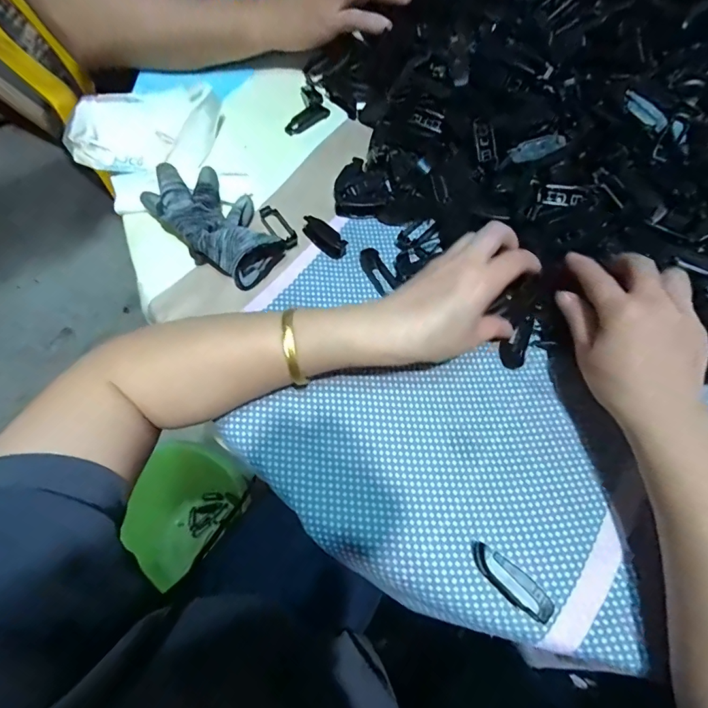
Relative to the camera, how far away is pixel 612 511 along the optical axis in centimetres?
29.8

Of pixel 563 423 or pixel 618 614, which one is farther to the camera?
pixel 563 423

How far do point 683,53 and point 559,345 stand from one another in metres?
0.35

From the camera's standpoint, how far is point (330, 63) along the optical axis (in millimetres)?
495

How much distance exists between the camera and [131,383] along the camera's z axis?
0.939 feet

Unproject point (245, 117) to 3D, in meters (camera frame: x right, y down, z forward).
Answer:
(-0.123, -0.268, 0.476)

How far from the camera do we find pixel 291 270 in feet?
1.27

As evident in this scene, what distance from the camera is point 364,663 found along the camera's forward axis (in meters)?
0.38

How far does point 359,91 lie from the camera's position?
0.47m

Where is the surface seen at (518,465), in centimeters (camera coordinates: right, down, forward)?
(12.3, 8.3, 31.4)

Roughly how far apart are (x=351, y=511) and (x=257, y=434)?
9.2 centimetres

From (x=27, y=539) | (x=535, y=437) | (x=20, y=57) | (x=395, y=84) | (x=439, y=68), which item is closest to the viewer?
(x=27, y=539)

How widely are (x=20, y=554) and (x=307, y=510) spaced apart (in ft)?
0.53

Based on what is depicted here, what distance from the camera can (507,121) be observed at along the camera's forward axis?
1.280ft

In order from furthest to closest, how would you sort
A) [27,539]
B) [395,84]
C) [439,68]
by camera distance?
[395,84] → [439,68] → [27,539]

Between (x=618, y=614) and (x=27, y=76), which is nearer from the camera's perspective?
(x=618, y=614)

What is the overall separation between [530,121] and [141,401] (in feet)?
1.32

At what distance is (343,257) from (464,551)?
263mm

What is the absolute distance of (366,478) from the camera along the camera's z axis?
12.19 inches

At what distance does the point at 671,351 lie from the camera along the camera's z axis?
259 mm

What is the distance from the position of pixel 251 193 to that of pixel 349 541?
0.34 m

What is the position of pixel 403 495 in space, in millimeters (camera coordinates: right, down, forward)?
(36, 102, 304)
